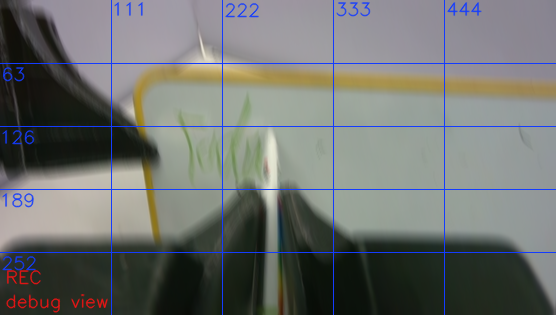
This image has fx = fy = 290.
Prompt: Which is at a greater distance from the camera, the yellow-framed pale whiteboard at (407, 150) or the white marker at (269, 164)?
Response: yellow-framed pale whiteboard

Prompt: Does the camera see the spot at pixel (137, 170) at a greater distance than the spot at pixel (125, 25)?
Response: no

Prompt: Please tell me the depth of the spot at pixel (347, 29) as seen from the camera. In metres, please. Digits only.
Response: 0.556

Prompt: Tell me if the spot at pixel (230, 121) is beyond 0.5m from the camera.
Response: no

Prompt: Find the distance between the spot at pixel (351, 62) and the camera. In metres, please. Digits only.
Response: 0.599

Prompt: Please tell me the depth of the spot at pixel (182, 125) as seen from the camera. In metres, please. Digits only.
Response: 0.212

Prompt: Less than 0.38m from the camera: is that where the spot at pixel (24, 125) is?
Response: yes

